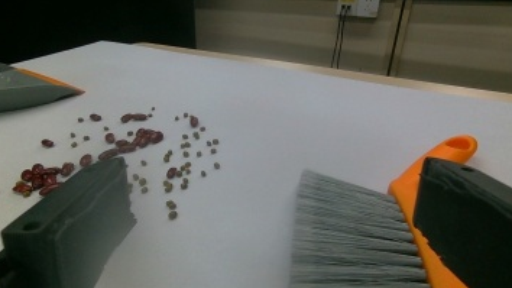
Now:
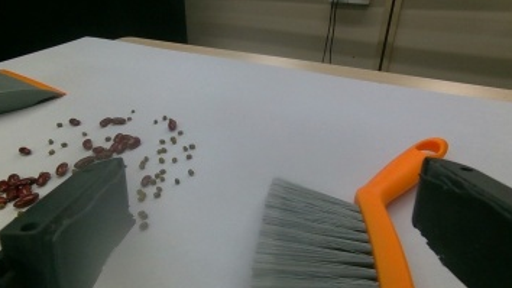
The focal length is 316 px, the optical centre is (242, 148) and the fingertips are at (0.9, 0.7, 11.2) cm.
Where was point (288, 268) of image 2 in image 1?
[329, 254]
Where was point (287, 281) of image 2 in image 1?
[329, 267]
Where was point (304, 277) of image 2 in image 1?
[346, 263]
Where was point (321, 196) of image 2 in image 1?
[354, 187]
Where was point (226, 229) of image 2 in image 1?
[257, 219]
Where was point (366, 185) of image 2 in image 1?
[399, 178]
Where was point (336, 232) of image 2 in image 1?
[374, 221]
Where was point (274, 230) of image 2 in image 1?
[310, 219]
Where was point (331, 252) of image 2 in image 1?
[372, 240]
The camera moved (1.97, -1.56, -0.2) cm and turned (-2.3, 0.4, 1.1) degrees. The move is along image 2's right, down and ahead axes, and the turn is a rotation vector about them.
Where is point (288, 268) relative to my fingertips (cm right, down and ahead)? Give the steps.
In image 1: (329, 254)
Lens distortion: small
Corrected for the turn = (329, 254) rotated by (2.3, -0.4, -1.1) degrees = (327, 238)
Parallax in x = 327 - 288 = 39 px
Pixels from centre = 327 - 242 = 85 px
Depth = (focal length * move right - pixels from centre * move ahead) / parallax = (316 * 1.97 - 85 * (-0.2)) / 39 = (622.52 - (-17)) / 39 = 639.52 / 39 = 16.4 cm
Right of the camera = (x - centre x) * depth / focal length = (288 - 242) * 16.4 / 316 = 2.4 cm
Down from the camera = (y - centre y) * depth / focal length = (268 - 148) * 16.4 / 316 = 6.2 cm
Offset = (right, down, depth) - fingertips = (2.4, 6.2, 16.4) - (0.9, 0.7, 11.2) = (1.5, 5.5, 5.2) cm
Between the fingers? no
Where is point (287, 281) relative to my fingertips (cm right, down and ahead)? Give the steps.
In image 1: (329, 267)
Lens distortion: small
Corrected for the turn = (329, 267) rotated by (2.3, -0.4, -1.1) degrees = (328, 251)
Parallax in x = 328 - 287 = 41 px
Pixels from centre = 328 - 242 = 86 px
Depth = (focal length * move right - pixels from centre * move ahead) / parallax = (316 * 1.97 - 86 * (-0.2)) / 41 = (622.52 - (-17.2)) / 41 = 639.72 / 41 = 15.6 cm
Right of the camera = (x - centre x) * depth / focal length = (287 - 242) * 15.6 / 316 = 2.2 cm
Down from the camera = (y - centre y) * depth / focal length = (281 - 148) * 15.6 / 316 = 6.6 cm
Offset = (right, down, depth) - fingertips = (2.2, 6.6, 15.6) - (0.9, 0.7, 11.2) = (1.3, 5.9, 4.4) cm
Between the fingers? no
